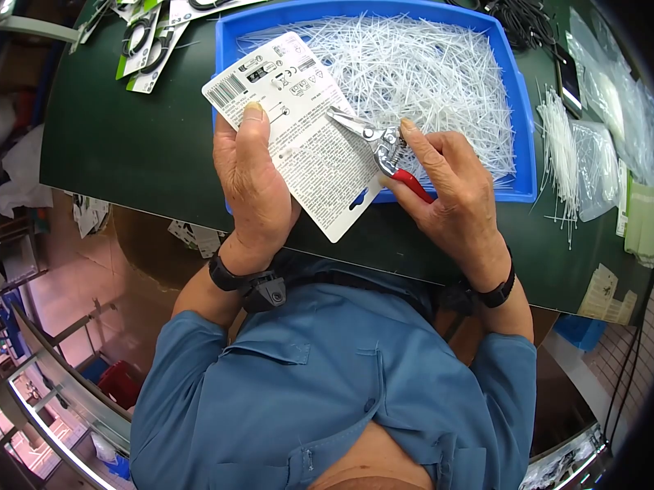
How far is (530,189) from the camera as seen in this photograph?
259 mm

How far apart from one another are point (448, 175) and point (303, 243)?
20.5 centimetres

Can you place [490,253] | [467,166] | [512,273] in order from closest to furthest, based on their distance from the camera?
[467,166] < [490,253] < [512,273]

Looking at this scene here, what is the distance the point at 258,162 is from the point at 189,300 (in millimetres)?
223

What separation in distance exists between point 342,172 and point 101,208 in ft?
3.615

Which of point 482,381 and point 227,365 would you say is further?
point 482,381

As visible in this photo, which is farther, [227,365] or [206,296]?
[206,296]

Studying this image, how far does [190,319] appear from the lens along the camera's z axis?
271 mm

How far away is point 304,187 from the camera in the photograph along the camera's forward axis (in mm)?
205

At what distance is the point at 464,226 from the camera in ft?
0.648

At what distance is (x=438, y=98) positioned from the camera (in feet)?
0.810

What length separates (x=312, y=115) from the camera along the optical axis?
191 mm

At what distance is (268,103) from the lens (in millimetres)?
169

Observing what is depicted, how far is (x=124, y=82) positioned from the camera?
269mm

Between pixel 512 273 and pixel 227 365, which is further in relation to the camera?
pixel 512 273

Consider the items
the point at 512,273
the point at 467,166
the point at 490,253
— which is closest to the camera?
the point at 467,166

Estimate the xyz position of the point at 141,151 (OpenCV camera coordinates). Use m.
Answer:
(-0.299, -0.156, 0.307)

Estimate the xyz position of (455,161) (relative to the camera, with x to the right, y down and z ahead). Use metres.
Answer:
(0.118, -0.073, 0.196)

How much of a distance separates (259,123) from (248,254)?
11.4 centimetres

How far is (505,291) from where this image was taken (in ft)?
0.796

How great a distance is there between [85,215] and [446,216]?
1313mm

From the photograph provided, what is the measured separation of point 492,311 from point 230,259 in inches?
12.93

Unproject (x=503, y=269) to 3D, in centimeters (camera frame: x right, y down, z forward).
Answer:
(20.4, 2.8, 23.3)
